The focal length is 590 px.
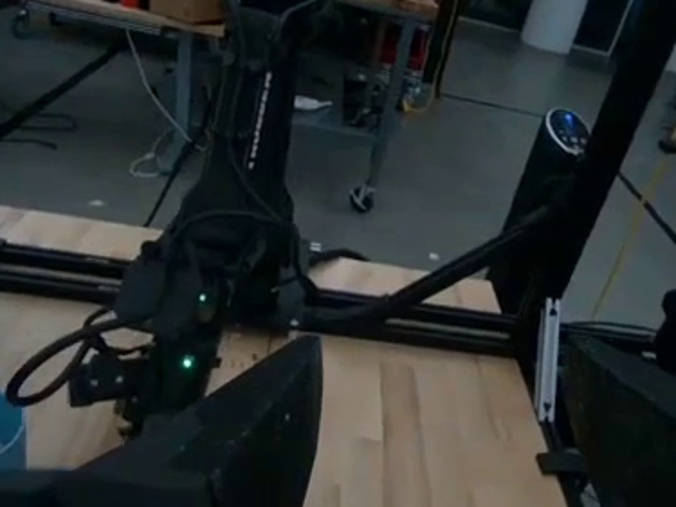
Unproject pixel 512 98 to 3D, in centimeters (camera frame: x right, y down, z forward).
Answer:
(158.3, -139.8, 515.3)

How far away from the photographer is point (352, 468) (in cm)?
59.7

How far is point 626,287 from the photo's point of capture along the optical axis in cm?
276.8

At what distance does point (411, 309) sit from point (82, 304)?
42.2cm

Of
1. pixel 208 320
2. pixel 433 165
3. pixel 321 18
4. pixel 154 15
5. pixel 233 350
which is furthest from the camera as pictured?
pixel 433 165

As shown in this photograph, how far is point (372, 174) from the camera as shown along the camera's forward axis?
296.8cm

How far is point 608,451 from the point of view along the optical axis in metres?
0.085

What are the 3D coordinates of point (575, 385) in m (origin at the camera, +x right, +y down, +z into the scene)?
(0.041, 0.023, 0.097)

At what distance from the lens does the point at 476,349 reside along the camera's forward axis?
0.785 meters

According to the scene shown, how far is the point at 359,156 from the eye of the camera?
3.571 m

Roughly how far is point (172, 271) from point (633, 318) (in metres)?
2.566

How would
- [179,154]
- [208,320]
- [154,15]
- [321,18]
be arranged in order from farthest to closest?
[179,154]
[154,15]
[321,18]
[208,320]

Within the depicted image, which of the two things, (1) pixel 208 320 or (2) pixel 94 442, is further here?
(2) pixel 94 442

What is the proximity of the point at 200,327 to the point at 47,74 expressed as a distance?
3793 mm

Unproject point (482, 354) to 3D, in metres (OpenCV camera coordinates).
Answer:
(0.199, 0.139, 0.784)

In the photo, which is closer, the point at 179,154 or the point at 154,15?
the point at 154,15

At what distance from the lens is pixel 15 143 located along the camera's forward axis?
115.97 inches

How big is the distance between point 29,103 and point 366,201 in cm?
193.2

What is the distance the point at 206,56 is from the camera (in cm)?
332.1

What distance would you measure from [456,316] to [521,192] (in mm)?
632

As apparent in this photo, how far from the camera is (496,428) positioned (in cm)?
67.3

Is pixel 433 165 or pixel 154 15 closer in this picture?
pixel 154 15

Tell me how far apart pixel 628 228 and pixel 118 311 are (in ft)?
11.289
